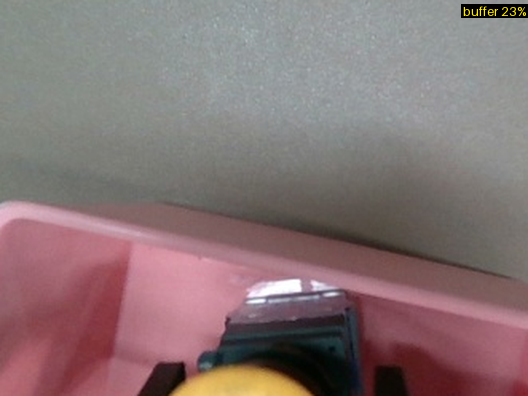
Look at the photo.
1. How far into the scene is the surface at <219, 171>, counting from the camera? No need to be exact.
196 mm
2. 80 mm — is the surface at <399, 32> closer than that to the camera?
no
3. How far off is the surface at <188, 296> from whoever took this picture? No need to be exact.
200 mm
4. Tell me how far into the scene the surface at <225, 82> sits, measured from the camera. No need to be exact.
192 mm
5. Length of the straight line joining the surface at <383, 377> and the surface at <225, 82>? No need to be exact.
99 mm
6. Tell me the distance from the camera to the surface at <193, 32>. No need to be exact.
192 mm
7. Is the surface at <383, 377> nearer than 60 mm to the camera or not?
no
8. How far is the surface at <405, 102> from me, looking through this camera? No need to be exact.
185 mm
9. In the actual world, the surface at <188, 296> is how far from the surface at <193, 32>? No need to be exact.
82 mm
